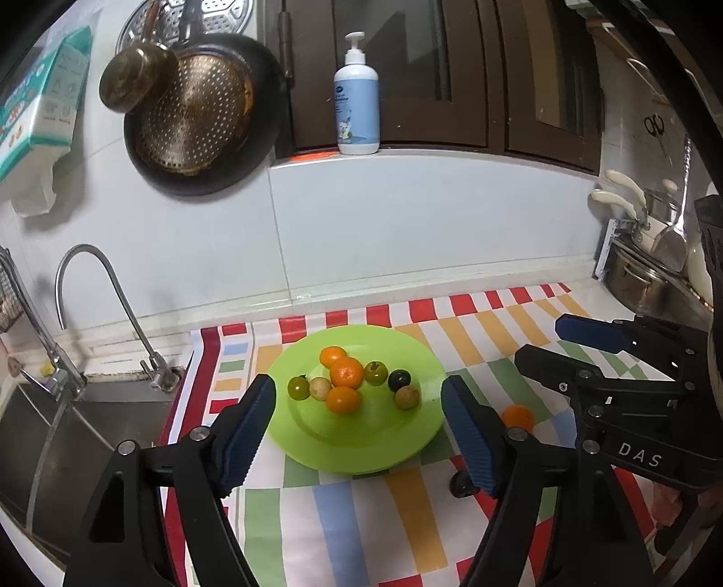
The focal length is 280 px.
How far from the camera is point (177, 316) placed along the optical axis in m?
0.394

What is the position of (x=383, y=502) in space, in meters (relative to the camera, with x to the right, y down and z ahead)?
(0.023, 0.180, 0.209)

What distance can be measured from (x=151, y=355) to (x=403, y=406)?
0.355 meters

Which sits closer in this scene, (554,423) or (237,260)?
(554,423)

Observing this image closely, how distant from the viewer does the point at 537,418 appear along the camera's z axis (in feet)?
0.851

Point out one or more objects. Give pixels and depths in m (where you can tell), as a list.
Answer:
- green plate (407, 352): 0.353 m
- sink (68, 434)
- dark fruit (462, 484): 0.196 m
- curved tap (116, 283)
- pump bottle (357, 104): 0.288 m

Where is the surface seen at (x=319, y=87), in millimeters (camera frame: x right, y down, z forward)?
(-56, -321, 310)

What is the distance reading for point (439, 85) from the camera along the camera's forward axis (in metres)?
0.339

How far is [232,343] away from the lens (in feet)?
1.331

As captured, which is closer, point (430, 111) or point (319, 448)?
point (319, 448)

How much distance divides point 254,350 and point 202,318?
0.347 ft

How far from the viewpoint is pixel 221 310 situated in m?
0.405

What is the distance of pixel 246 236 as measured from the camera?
35.6 cm

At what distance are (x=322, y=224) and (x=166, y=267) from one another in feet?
0.823

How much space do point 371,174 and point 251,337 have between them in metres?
0.299

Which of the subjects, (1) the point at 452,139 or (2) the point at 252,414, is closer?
(2) the point at 252,414

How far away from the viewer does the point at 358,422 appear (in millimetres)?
282

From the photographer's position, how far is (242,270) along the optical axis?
0.383m
